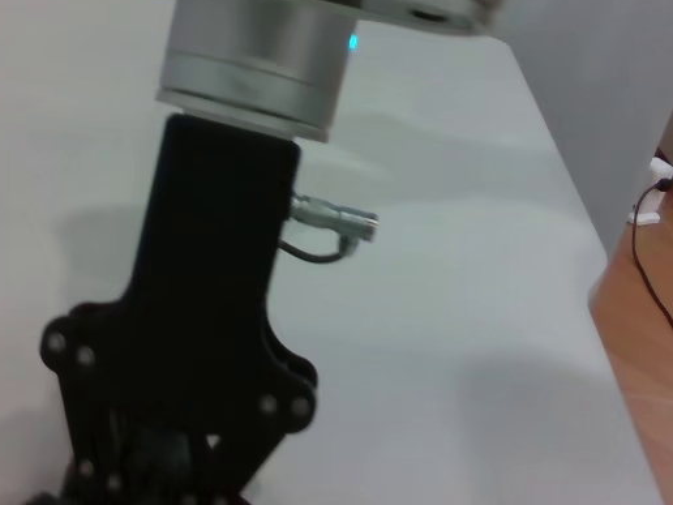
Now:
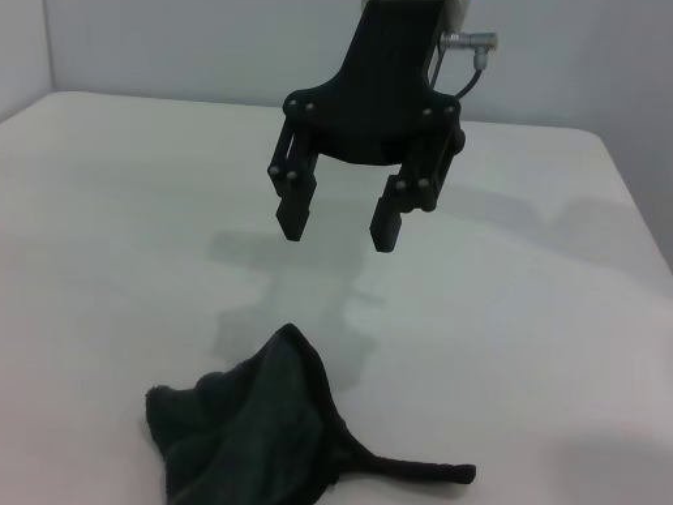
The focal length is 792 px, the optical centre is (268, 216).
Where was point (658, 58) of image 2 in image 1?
out of view
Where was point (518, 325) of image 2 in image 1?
[427, 239]
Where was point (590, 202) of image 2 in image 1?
[499, 112]
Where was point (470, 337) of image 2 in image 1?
[379, 251]
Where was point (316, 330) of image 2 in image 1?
hidden
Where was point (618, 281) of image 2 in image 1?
[526, 194]
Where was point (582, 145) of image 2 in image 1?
[492, 52]
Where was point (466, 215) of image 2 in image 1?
[376, 122]
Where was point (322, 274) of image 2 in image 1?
hidden
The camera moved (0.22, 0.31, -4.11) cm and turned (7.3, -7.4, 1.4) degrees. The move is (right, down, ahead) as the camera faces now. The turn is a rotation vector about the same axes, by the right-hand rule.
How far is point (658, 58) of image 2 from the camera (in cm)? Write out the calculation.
In image 1: out of view, so can't triangulate
Estimated depth ≈ 80.8 cm
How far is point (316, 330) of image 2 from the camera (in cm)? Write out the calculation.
In image 1: hidden, so can't triangulate
Estimated depth ≈ 48.7 cm
